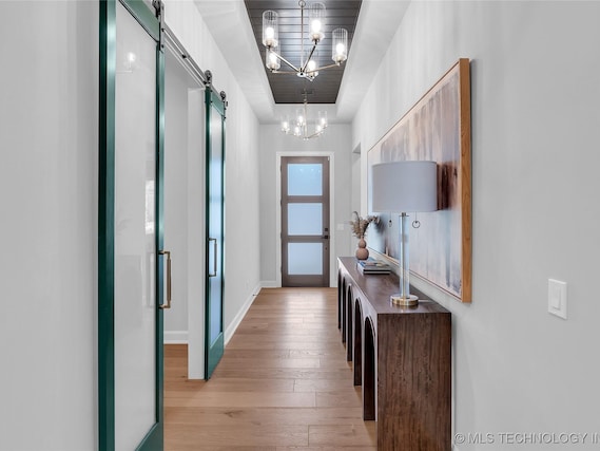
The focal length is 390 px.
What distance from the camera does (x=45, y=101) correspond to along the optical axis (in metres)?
1.24

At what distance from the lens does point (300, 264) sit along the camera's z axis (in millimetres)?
7034

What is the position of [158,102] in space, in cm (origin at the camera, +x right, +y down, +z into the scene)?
(-74, -64, 207)

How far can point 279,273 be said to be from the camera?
700cm

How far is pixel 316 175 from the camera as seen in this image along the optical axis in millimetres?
7037

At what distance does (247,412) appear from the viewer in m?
2.58

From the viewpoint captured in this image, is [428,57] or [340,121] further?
[340,121]

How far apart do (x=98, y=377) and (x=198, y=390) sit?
5.04 feet

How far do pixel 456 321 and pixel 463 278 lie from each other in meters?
0.31

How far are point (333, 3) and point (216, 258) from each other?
2529 mm

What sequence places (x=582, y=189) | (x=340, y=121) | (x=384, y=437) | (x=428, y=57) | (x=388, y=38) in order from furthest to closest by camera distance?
(x=340, y=121)
(x=388, y=38)
(x=428, y=57)
(x=384, y=437)
(x=582, y=189)

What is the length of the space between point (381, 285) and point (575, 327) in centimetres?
169

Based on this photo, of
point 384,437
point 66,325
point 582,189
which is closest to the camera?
point 582,189

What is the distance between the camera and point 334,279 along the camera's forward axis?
6.97 m

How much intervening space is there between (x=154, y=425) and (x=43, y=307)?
1104 millimetres

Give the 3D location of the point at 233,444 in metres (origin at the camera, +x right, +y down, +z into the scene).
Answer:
(-0.37, 1.23, 2.22)

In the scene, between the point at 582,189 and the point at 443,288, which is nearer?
the point at 582,189

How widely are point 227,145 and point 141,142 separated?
2261mm

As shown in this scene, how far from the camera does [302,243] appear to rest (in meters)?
7.02

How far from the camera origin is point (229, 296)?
4.21 metres

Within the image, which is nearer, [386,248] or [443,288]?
[443,288]

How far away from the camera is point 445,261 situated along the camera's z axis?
2047mm

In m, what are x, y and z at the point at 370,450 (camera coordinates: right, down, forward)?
(0.39, 1.23, 2.13)
